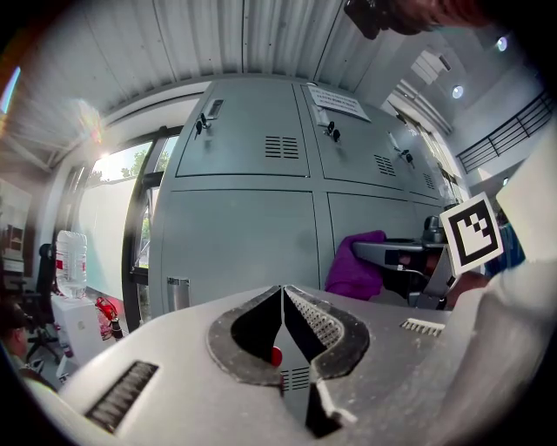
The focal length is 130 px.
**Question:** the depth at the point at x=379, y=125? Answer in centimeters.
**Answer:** about 34.9 cm

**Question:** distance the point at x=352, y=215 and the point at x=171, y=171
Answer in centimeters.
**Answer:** about 36.5 cm

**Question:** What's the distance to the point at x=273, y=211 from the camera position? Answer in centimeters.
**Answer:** about 21.4 cm

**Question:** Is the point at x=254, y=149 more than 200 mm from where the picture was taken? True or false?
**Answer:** true

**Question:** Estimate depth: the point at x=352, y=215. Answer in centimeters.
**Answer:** about 23.4 cm

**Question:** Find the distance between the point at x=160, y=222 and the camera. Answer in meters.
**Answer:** about 0.182 m

